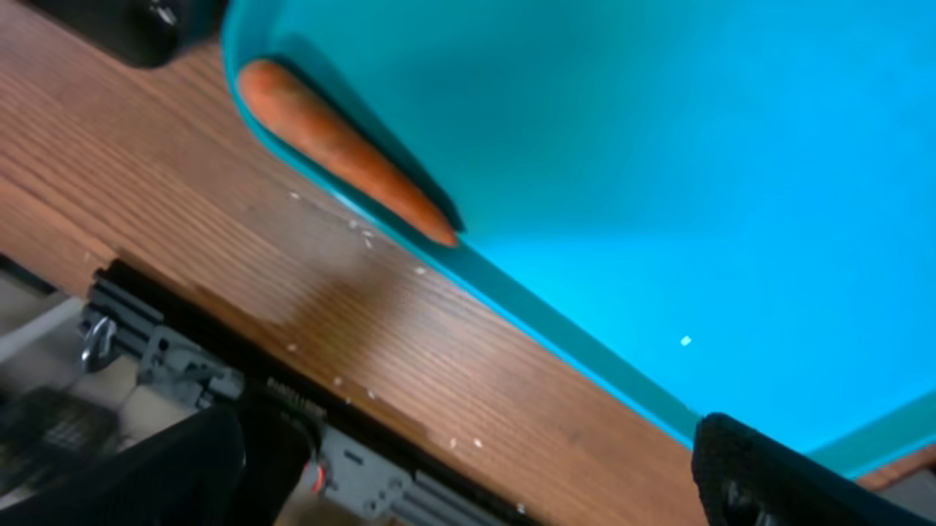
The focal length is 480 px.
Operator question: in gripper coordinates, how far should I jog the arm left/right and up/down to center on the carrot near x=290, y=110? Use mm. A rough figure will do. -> left: 80 mm; up: 41 mm
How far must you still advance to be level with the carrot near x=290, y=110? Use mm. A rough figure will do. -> 152 mm
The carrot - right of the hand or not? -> no
